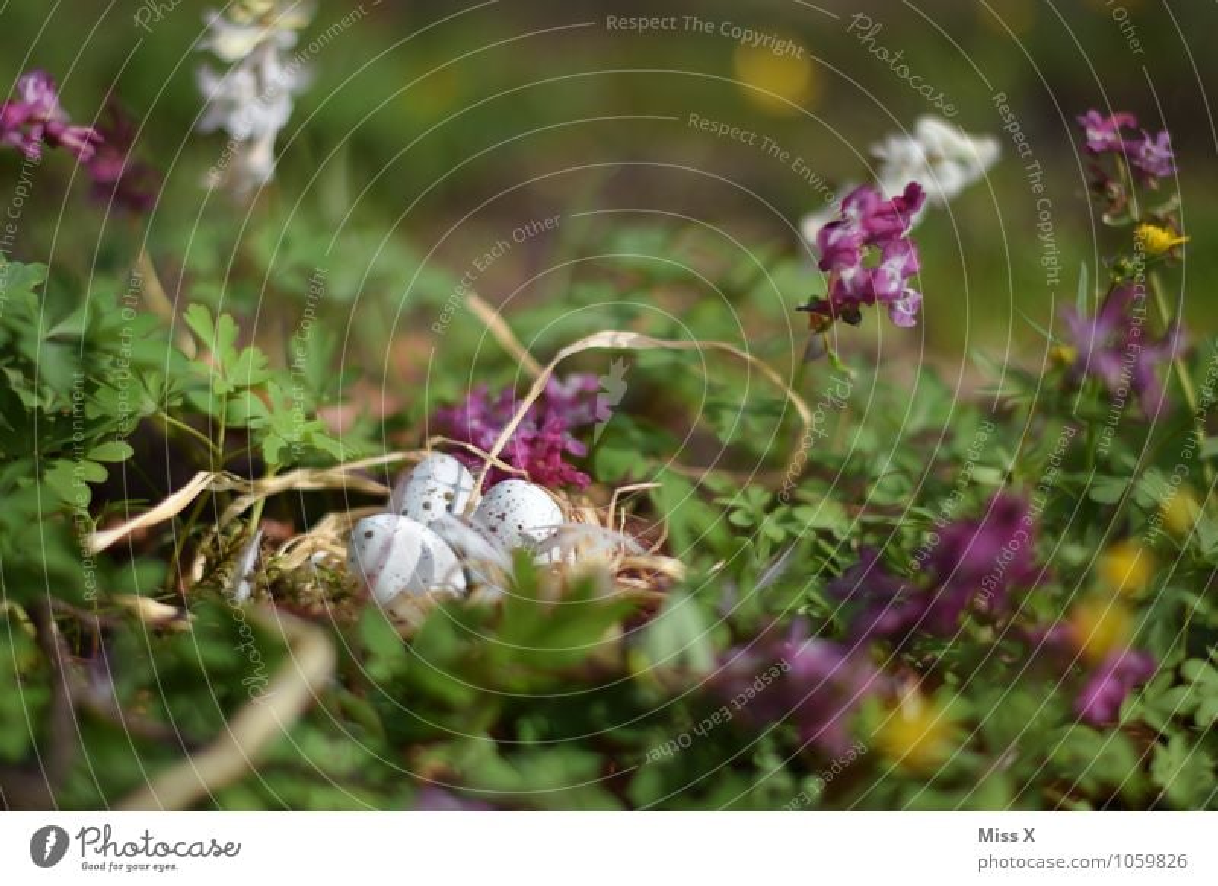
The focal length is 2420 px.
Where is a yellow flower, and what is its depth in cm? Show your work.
Pixel: (917, 734)
Edges: (892, 710), (943, 761)
Size in the image = sqrt((943 - 892)^2 + (761 - 710)^2) = 72 px
Real size ≈ 1.7 cm
Depth = focal length * real size / size in the image = 2420 * 1.7 / 72 = 57.1 cm
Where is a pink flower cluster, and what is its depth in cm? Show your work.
Pixel: (532, 431)
Edges: (439, 430), (603, 417)
Size in the image = sqrt((603 - 439)^2 + (430 - 417)^2) = 165 px
Real size ≈ 4.5 cm
Depth = focal length * real size / size in the image = 2420 * 4.5 / 165 = 66.0 cm
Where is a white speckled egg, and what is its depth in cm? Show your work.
Pixel: (401, 557)
Edges: (350, 542), (465, 577)
Size in the image = sqrt((465 - 350)^2 + (577 - 542)^2) = 120 px
Real size ≈ 2.9 cm
Depth = focal length * real size / size in the image = 2420 * 2.9 / 120 = 58.5 cm
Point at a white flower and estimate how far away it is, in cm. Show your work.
Pixel: (920, 165)
Edges: (800, 221), (993, 137)
Size in the image = sqrt((993 - 800)^2 + (221 - 137)^2) = 210 px
Real size ≈ 6.3 cm
Depth = focal length * real size / size in the image = 2420 * 6.3 / 210 = 72.6 cm
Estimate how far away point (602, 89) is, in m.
0.88
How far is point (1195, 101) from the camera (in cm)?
82.9
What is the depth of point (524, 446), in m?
0.65
